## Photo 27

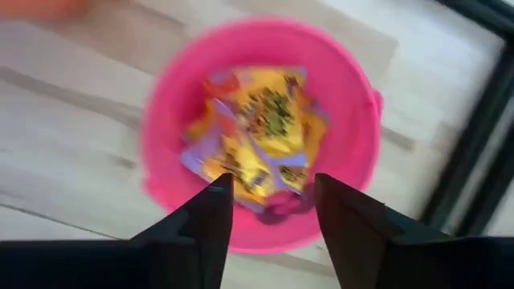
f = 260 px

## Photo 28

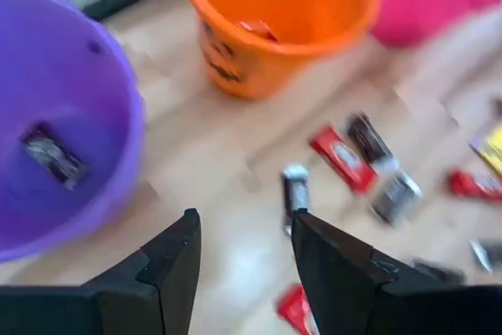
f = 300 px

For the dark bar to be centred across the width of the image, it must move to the right.
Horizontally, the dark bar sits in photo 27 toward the right.
